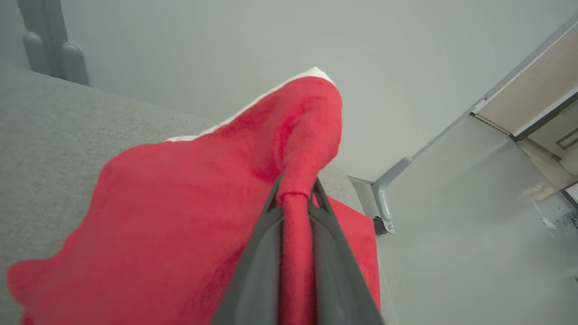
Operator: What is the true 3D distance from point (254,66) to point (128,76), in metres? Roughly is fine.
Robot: Around 0.30 m, point to point.
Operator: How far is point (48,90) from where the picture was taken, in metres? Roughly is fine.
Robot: Looks like 0.21 m.
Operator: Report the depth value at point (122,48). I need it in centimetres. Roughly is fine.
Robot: 46 cm or so.
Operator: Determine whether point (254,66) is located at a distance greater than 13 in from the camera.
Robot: Yes.
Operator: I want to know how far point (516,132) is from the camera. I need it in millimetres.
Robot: Depth: 3106 mm.
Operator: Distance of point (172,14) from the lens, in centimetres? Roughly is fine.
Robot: Approximately 42 cm.
